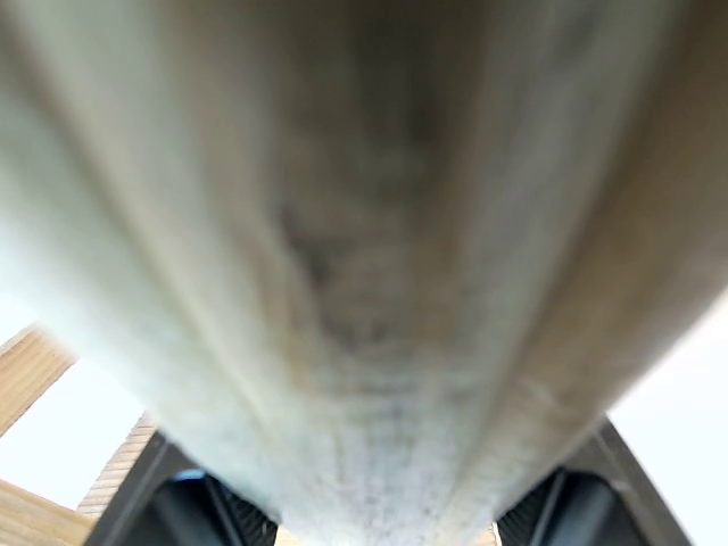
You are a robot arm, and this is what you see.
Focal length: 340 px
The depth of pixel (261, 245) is 3 centimeters.
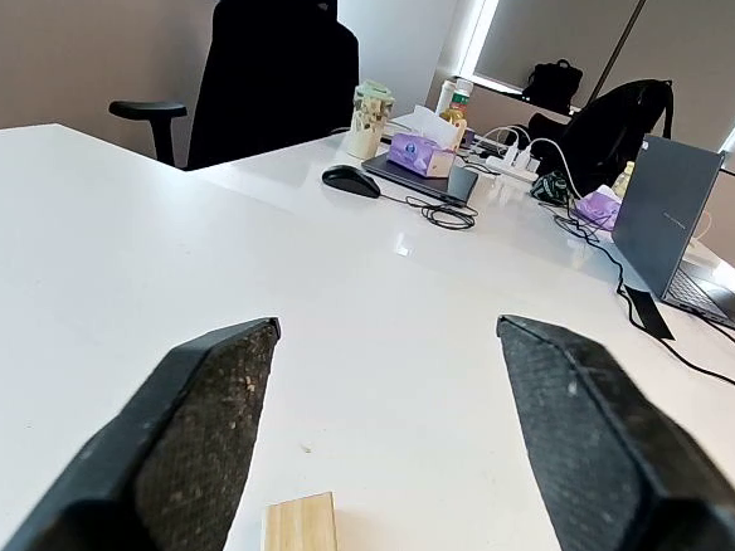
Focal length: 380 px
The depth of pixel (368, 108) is 82 centimeters.
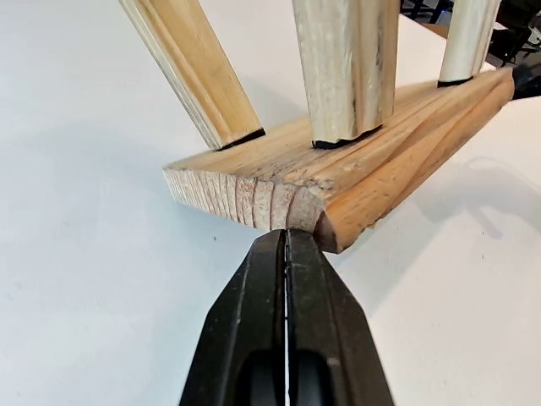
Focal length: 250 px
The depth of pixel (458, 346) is 16 centimeters.
